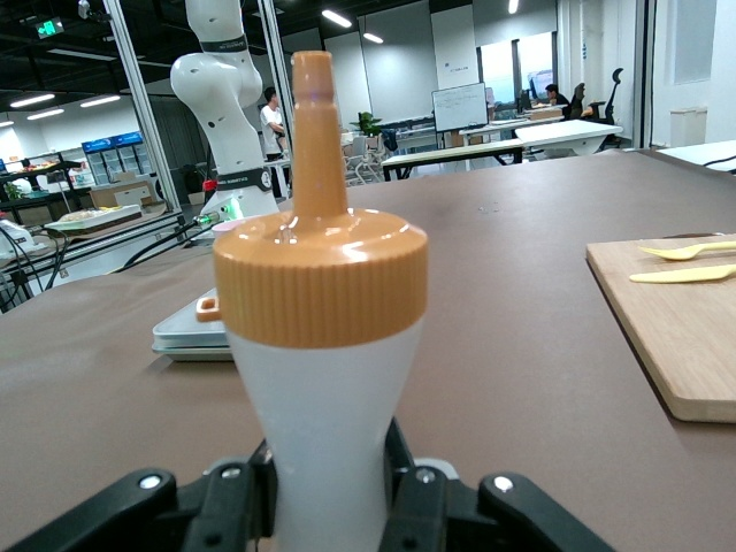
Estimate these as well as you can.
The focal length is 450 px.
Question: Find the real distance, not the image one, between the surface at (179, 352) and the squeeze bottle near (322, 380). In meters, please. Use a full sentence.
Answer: Between the surface at (179, 352) and the squeeze bottle near (322, 380), the distance is 0.387 metres.

